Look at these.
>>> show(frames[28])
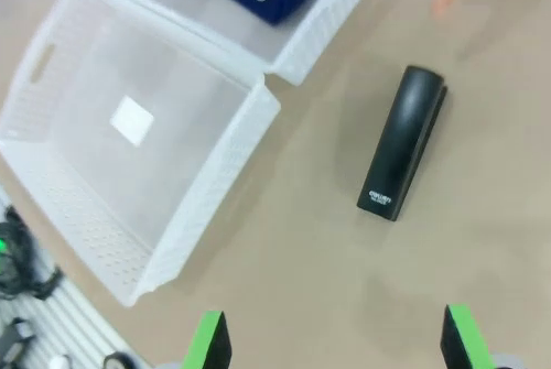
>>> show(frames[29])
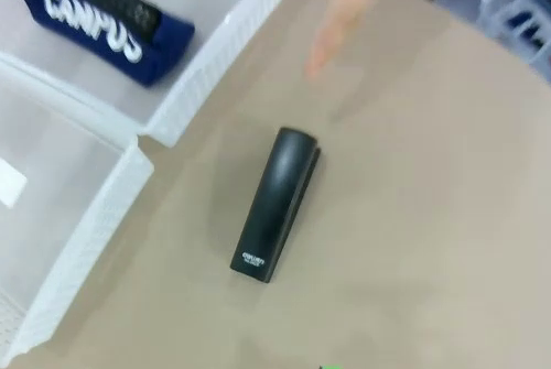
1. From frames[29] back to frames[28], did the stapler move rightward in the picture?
yes
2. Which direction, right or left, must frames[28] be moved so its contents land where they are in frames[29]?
left
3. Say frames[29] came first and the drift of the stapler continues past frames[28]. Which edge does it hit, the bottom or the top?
the top
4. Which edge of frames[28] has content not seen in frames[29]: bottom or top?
bottom
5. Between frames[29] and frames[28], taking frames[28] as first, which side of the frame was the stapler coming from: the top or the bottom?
the top
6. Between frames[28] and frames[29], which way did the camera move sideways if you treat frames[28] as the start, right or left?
right
